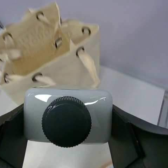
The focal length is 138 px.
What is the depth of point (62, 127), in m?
0.09
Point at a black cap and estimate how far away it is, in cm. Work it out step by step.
Pixel: (66, 120)
Endpoints: (49, 140), (84, 104)
Apparent size = √((84 - 49)² + (140 - 104)²) = 50 px
Actual size ≈ 3.4 cm
Depth = focal length · actual size / apparent size = 138 · 3.4 / 50 = 9.4 cm
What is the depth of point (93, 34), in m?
0.35
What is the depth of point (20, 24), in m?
0.41
